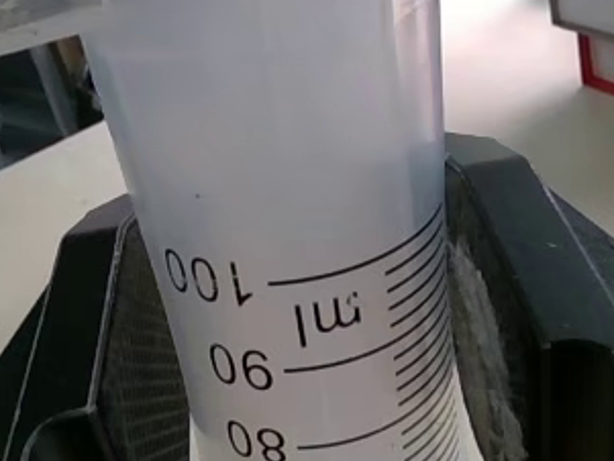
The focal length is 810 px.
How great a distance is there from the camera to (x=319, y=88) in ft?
0.226

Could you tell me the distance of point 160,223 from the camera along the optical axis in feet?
0.252

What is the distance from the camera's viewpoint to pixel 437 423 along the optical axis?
93 mm

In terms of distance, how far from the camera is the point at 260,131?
6.9 cm

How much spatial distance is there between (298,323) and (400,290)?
0.011 meters

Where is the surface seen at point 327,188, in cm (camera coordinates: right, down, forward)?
(0.2, -0.4, 7.2)

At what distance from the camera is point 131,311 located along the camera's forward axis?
77 mm

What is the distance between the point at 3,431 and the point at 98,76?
0.106 ft

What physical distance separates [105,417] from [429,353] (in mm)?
38

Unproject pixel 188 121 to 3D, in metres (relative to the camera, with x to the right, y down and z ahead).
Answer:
(-0.010, -0.010, 0.070)

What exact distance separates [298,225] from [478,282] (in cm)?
1.9

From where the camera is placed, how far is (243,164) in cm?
7.1

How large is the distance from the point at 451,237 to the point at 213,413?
0.102 feet

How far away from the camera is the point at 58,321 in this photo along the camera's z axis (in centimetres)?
7.1

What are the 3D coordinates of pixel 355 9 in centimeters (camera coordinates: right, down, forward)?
(0.4, -1.9, 6.8)

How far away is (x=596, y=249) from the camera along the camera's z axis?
73 mm

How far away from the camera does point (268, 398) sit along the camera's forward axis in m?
0.082
